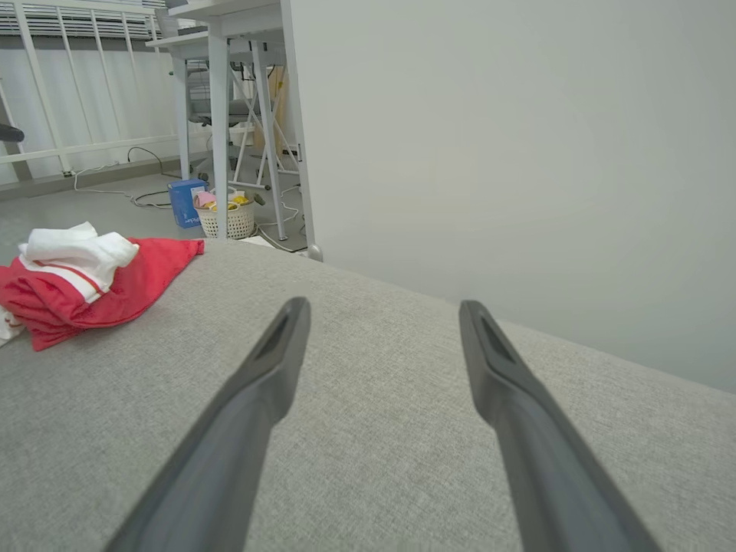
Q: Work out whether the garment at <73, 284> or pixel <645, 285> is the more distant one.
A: Looks like pixel <645, 285>.
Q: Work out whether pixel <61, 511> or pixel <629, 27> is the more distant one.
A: Looks like pixel <629, 27>.
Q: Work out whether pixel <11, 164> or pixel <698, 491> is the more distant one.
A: Looks like pixel <11, 164>.
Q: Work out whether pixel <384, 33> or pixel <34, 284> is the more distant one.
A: Looks like pixel <384, 33>.
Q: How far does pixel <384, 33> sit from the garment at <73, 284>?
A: I get 50.3cm.
